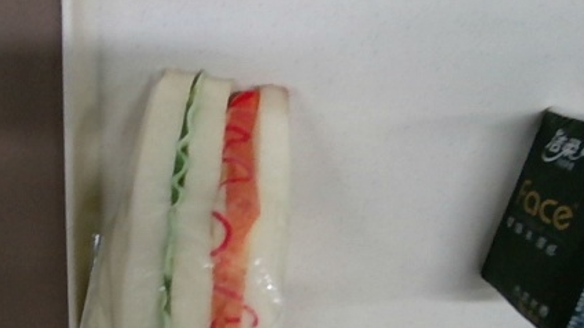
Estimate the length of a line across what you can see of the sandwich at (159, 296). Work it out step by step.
Real size ≈ 6.2 cm
Opposite edges: (87, 292), (281, 304)
Apparent size = √((281 - 87)² + (304 - 292)²) = 194 px
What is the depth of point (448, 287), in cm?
23.1
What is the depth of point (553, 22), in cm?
19.7
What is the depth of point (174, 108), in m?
0.191
